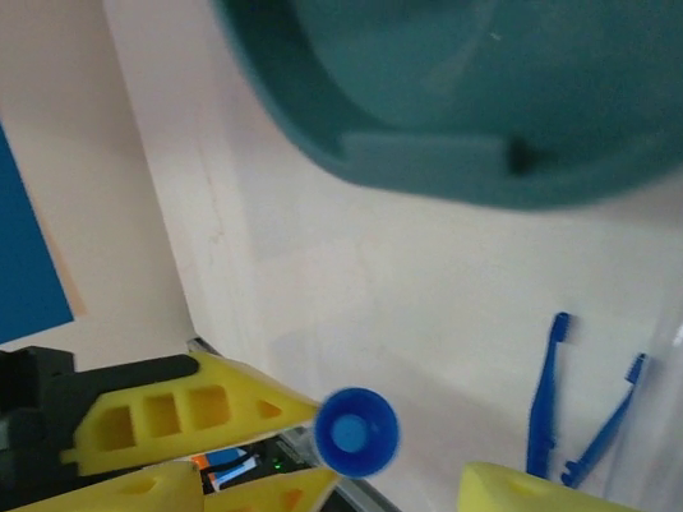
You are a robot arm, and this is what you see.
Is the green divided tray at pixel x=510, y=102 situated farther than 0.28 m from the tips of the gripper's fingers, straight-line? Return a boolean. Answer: false
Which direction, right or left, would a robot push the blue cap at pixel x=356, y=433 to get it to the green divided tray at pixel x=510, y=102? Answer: right
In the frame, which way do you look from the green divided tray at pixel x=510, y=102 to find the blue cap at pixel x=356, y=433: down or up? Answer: down
